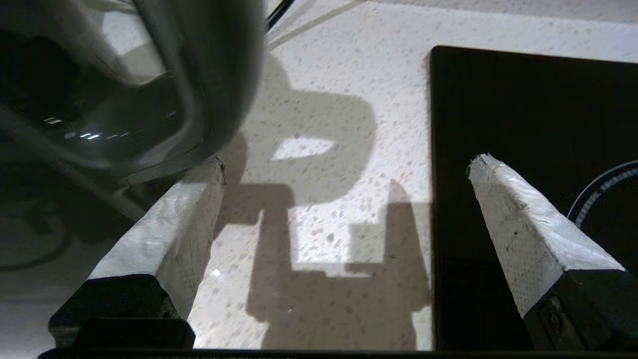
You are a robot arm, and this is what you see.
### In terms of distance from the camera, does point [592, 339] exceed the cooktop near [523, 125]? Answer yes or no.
No

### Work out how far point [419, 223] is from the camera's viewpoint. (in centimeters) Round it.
Depth: 18 centimeters.

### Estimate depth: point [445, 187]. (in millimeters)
Somewhere near 187 millimeters.

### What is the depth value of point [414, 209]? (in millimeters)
Roughly 183 millimeters.

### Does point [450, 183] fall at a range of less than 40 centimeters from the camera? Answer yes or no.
Yes

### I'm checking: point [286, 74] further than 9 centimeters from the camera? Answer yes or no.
Yes

